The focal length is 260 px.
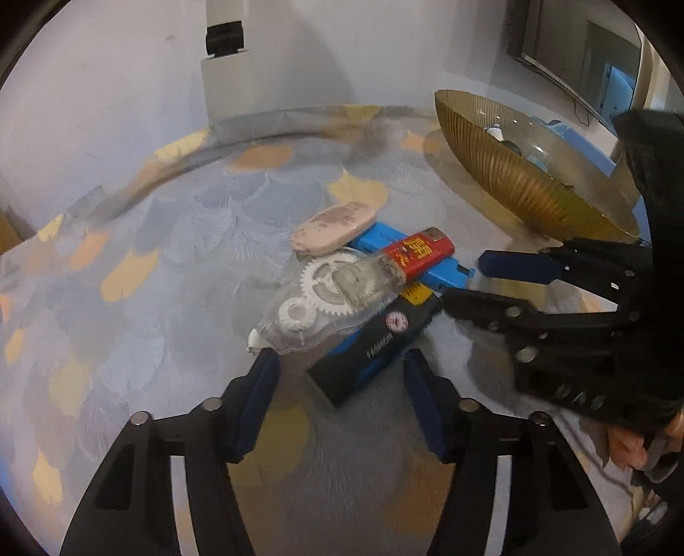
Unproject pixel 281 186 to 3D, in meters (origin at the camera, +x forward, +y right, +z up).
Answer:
(0.173, -0.041, 0.070)

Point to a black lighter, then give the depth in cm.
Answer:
(376, 347), 11.5 cm

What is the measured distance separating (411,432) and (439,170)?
0.225 metres

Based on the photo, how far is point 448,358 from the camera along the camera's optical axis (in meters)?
0.122

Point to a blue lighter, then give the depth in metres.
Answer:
(445,270), 0.139 metres

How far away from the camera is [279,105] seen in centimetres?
24.2

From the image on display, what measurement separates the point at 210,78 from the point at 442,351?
249 mm

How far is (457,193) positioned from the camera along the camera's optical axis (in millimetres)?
203

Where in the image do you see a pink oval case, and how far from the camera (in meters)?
[334,225], 0.147 meters

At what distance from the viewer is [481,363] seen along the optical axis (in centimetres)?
12.0

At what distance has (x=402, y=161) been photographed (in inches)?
8.92

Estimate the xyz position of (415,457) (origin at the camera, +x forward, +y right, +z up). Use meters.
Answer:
(0.094, 0.034, -0.076)

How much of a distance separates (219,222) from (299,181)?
0.065m

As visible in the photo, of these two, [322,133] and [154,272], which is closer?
[154,272]

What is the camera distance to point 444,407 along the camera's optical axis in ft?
0.245

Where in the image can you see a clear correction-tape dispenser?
(329, 300)

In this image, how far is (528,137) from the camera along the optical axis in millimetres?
233

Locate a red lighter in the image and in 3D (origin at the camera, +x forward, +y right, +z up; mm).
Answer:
[417,253], at (133, 41, 17)

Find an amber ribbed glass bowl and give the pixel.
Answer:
[513,188]

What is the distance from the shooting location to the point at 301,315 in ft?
0.412

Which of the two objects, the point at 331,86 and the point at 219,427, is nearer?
the point at 219,427

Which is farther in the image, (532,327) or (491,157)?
(491,157)

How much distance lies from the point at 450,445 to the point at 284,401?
0.074 meters
